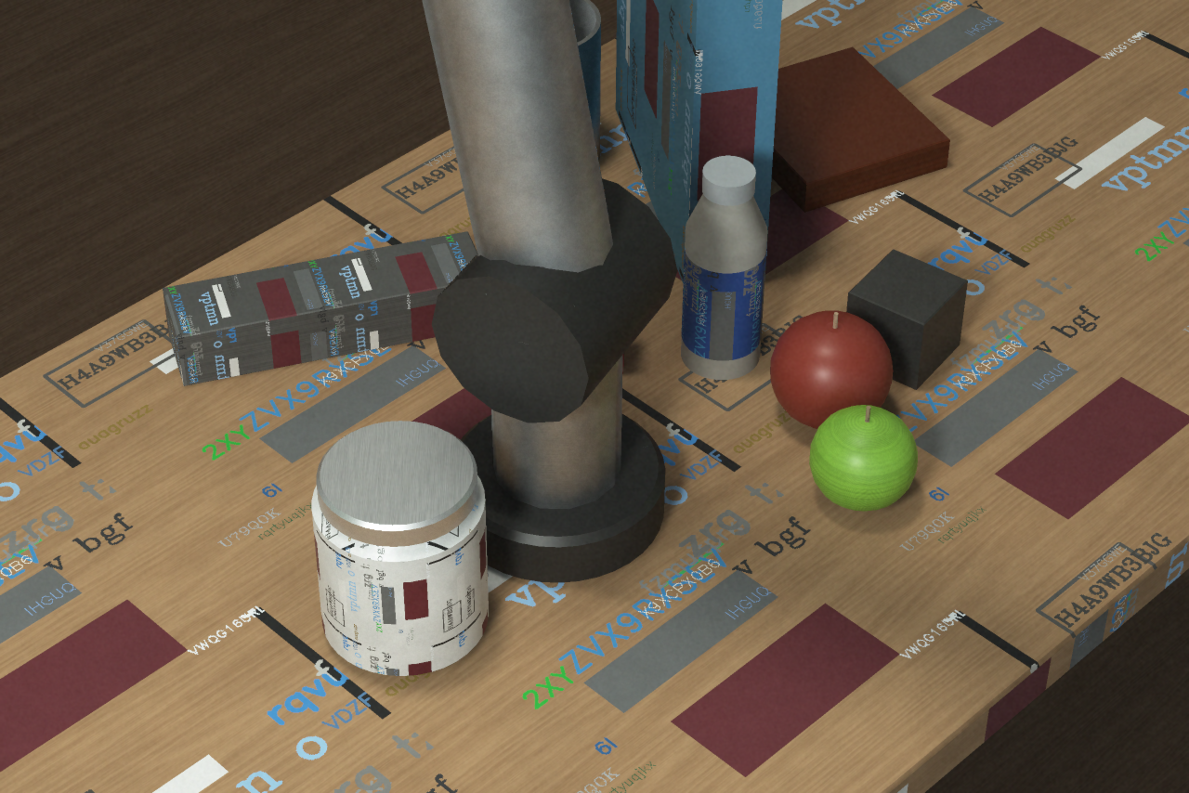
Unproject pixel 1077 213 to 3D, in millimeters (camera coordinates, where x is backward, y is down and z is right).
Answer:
(-1659, -117, 309)

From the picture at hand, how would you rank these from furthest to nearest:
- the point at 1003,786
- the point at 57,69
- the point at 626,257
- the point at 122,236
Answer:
the point at 57,69 > the point at 122,236 > the point at 1003,786 > the point at 626,257

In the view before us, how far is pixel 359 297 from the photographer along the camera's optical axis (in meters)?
1.530

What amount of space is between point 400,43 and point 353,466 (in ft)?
6.702

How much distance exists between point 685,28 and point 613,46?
1.006ft

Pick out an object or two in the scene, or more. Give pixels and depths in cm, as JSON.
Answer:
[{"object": "box", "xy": [311, 308], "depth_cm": 152.2}]

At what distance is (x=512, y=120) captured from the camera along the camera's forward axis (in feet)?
4.082

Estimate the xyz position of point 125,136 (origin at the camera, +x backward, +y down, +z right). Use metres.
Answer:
(-3.139, -0.315, -0.568)

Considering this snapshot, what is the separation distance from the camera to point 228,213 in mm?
3026

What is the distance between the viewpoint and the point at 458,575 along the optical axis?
1.316 m

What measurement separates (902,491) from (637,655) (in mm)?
181

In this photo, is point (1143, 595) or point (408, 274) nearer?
point (1143, 595)

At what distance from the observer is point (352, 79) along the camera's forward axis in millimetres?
3234

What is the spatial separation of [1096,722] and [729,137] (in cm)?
109.8

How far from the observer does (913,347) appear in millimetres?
1509

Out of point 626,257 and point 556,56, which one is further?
point 626,257

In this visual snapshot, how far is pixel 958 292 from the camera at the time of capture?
1.519 m

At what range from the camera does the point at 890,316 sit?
1.506m
